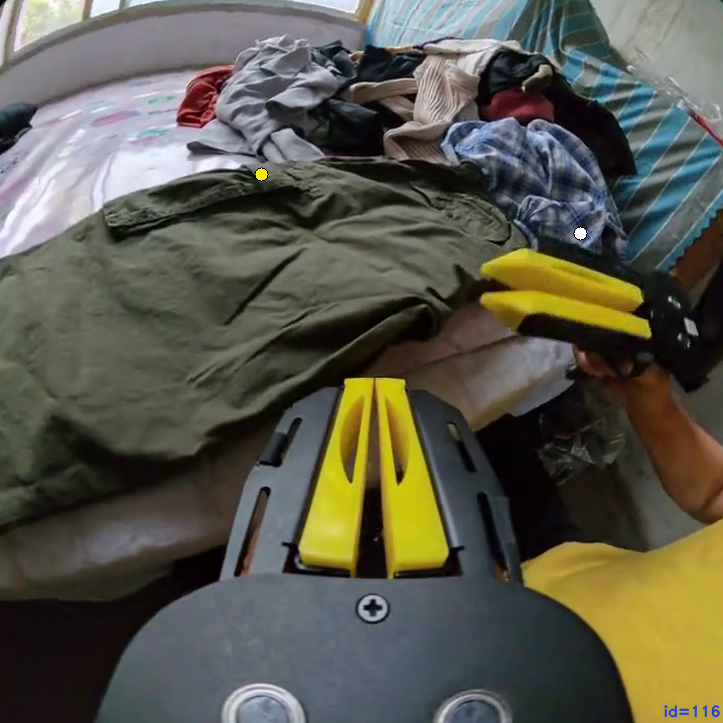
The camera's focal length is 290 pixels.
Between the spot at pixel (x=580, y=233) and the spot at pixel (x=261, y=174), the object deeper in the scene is the spot at pixel (x=580, y=233).
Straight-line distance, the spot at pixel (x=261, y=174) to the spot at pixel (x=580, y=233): fifty-five centimetres.
